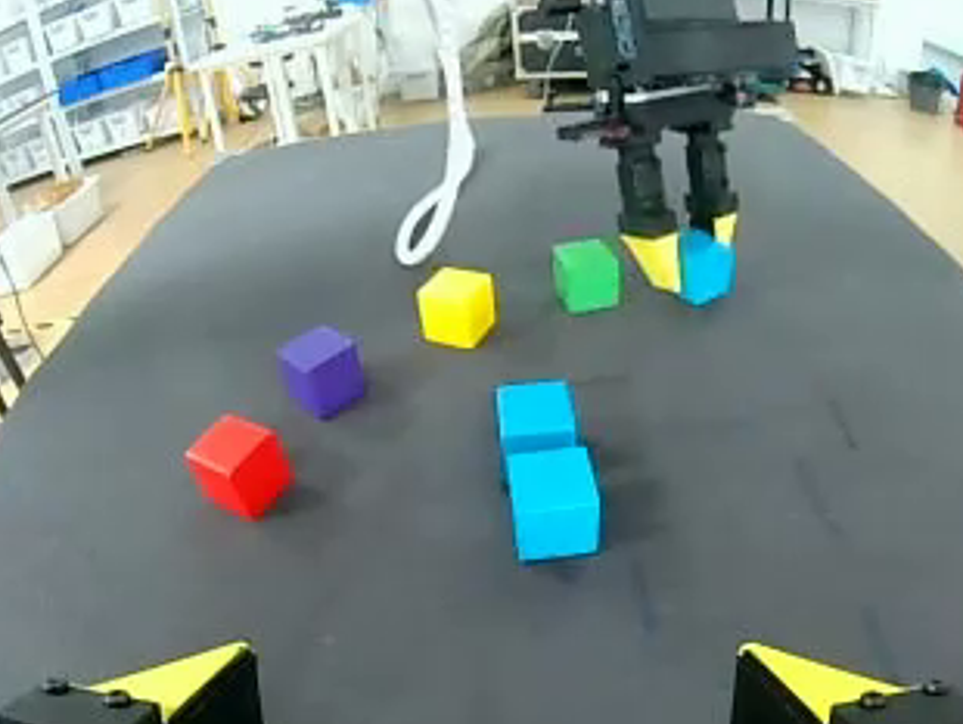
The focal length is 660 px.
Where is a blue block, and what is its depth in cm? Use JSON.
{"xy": [551, 486], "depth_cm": 23.5}
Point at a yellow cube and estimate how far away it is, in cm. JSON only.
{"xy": [455, 306], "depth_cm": 33.7}
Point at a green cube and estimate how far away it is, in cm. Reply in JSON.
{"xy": [585, 262], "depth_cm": 35.9}
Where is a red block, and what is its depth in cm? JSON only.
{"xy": [240, 470], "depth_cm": 25.2}
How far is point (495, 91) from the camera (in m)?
3.628
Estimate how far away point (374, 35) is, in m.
3.192
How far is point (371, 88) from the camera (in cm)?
312.7
